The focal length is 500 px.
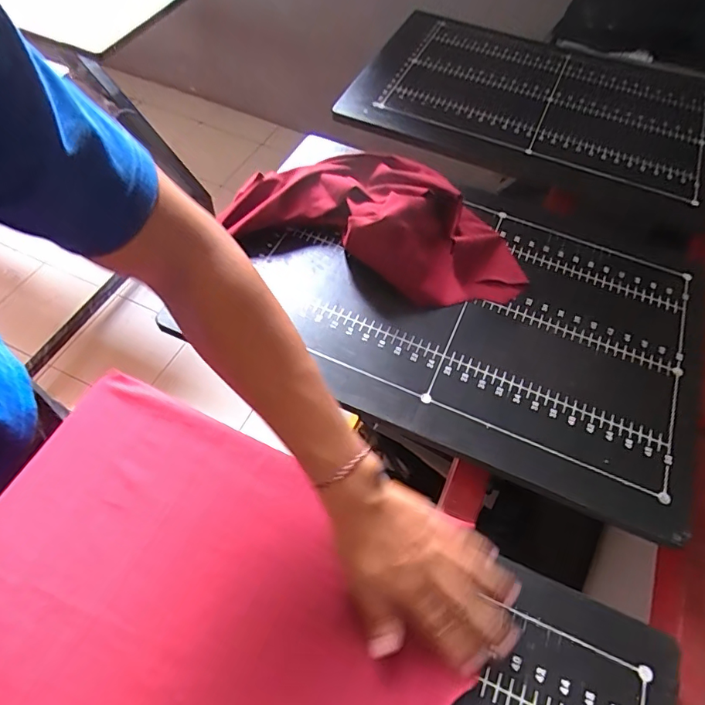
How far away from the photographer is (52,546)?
1.424 feet

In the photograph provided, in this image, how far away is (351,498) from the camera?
39.6 cm

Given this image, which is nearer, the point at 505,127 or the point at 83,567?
the point at 83,567

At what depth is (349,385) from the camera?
1.764ft

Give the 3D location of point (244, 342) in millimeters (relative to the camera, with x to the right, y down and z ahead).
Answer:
(-82, -7, 380)

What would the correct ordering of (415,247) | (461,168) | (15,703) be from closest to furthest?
(15,703) < (415,247) < (461,168)

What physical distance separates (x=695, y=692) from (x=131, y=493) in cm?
53.9

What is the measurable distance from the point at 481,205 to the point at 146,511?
1.908 feet

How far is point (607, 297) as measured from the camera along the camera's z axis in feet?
2.06

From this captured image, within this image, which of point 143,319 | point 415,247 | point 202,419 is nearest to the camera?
point 202,419

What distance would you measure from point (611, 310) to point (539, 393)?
16.1 centimetres

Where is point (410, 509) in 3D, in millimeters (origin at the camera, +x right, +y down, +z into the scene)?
(49, 134, 425)

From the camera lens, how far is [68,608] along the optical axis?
411mm

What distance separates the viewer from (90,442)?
49.0 cm

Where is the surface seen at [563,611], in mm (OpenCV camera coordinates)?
(183, 225, 432)

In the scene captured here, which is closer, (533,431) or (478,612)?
(478,612)

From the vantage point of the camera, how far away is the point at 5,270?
1.79m

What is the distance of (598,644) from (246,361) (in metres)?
0.38

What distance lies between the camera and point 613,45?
3.413ft

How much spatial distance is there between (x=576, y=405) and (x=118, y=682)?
494mm

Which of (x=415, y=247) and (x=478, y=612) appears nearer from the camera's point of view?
(x=478, y=612)

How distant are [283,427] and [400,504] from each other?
12.0cm

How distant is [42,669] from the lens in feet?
1.27
